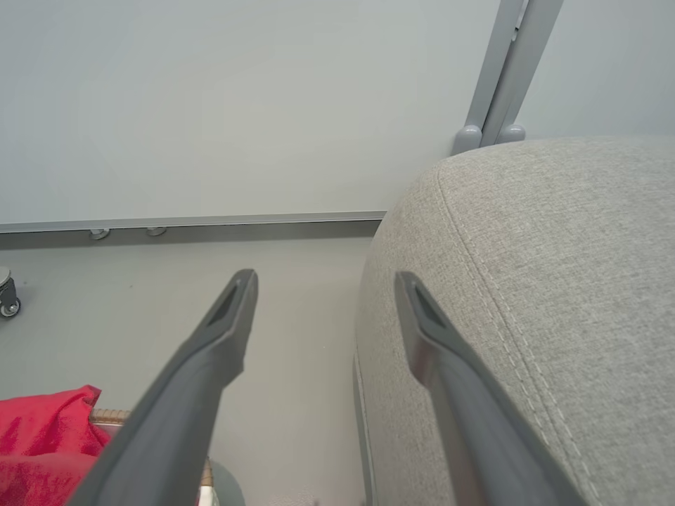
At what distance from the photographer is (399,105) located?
49.8 cm

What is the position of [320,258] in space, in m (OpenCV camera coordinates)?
(-0.032, 0.011, 0.642)

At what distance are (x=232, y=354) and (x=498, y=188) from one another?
20.6 cm

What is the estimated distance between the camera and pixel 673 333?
142 mm

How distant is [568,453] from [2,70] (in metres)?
0.66

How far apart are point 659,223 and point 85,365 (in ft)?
2.07

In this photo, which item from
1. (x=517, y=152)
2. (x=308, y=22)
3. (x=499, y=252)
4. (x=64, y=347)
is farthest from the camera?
(x=64, y=347)

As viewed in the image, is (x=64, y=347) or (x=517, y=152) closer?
(x=517, y=152)

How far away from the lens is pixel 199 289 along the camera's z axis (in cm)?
57.8

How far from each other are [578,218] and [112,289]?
2.125 feet

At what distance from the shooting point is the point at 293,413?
442mm

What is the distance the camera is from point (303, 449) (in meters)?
0.41

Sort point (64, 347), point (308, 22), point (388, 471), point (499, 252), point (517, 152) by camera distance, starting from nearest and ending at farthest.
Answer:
point (499, 252)
point (388, 471)
point (517, 152)
point (308, 22)
point (64, 347)

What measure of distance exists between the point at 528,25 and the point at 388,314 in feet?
1.45

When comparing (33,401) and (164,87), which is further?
(164,87)

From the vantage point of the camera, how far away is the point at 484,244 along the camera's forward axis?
0.20m

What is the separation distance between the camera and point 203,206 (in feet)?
1.90

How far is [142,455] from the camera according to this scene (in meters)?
0.06

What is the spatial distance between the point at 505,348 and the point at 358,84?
41.4 cm

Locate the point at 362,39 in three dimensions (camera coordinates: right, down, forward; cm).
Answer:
(3.2, -26.9, 43.4)

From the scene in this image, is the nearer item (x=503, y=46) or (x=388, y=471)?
(x=388, y=471)

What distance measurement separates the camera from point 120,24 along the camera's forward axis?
38.6 cm

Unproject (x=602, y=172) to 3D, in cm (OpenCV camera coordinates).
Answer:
(16.4, -5.0, 22.1)
